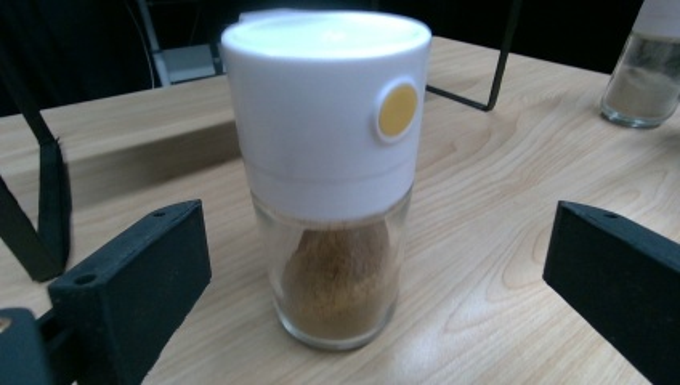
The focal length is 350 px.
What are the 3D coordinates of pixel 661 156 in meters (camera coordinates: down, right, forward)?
(-0.034, 0.311, 0.332)

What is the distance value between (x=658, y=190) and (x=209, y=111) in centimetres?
45.0

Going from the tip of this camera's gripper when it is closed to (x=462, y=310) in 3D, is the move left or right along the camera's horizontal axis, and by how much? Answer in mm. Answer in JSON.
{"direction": "right", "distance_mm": 58}

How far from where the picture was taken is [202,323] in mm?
186

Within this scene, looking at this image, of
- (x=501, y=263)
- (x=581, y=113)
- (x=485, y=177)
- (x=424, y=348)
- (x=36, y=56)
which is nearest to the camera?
(x=424, y=348)

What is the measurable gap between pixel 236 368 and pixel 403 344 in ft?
0.27

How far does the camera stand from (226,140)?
14.15 inches

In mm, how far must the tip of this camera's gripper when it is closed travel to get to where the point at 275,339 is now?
106

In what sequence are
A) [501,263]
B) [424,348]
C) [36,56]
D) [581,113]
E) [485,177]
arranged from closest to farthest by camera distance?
[424,348] < [501,263] < [485,177] < [581,113] < [36,56]

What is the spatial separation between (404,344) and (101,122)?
40.4cm

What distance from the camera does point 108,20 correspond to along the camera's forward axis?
5.595ft

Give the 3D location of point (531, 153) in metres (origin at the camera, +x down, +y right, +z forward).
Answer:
(-0.038, 0.190, 0.340)

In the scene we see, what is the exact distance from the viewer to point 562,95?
469 mm

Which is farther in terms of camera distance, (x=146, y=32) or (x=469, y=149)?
(x=146, y=32)

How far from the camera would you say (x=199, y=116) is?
16.09 inches

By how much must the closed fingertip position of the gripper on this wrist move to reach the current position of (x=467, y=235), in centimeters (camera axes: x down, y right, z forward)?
(2.3, 7.9, 13.0)

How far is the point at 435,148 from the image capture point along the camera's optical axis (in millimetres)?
348

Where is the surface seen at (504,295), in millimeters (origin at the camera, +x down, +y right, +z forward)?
(60, 96, 199)

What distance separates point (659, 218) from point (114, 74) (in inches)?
88.12

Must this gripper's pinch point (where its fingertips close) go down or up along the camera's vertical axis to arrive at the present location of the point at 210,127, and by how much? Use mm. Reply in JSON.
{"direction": "up", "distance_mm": 78}

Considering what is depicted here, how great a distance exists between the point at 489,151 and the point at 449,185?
83 mm

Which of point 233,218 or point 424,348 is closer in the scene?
point 424,348

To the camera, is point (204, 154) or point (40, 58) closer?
point (204, 154)

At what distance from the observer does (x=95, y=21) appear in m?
1.70

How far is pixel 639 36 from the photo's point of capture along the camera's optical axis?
338 millimetres

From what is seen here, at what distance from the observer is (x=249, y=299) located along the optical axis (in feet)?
0.66

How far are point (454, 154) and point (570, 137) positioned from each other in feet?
0.46
